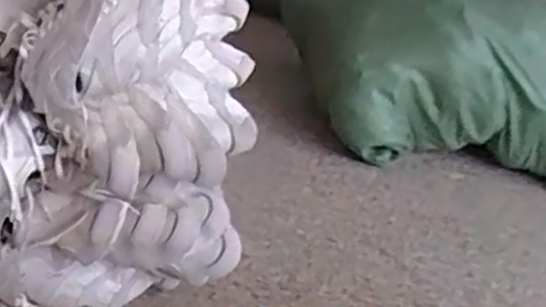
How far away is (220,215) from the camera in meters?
1.102

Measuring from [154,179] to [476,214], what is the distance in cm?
87.3

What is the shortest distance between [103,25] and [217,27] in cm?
27.2

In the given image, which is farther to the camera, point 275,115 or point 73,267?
point 275,115

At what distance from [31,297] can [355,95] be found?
87.2cm

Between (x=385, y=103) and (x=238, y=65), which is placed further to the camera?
(x=385, y=103)

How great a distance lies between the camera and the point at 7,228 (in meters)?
1.028

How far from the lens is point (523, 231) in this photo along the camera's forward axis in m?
1.575

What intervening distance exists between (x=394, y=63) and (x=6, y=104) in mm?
908

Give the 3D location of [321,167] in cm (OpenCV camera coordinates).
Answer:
(10.8, 3.1, 167.9)

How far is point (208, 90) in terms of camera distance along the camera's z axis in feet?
3.224

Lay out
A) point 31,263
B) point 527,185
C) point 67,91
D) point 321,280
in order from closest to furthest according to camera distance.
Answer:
point 67,91, point 31,263, point 321,280, point 527,185

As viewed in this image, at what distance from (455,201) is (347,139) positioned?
10.76 inches

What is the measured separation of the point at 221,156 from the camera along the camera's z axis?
99.4cm

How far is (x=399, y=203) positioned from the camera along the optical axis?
1.586 metres

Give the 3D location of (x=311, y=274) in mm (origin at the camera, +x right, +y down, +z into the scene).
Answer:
(67, 217, 1317)

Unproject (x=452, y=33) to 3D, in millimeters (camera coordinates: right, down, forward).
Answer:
(362, -245, 1510)

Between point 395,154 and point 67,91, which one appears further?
point 395,154

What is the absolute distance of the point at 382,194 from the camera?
5.246ft

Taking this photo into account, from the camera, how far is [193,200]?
1.095 meters

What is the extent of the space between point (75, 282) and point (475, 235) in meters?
0.837

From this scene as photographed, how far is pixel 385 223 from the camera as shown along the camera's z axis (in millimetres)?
1493

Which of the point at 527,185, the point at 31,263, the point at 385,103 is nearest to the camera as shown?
the point at 31,263
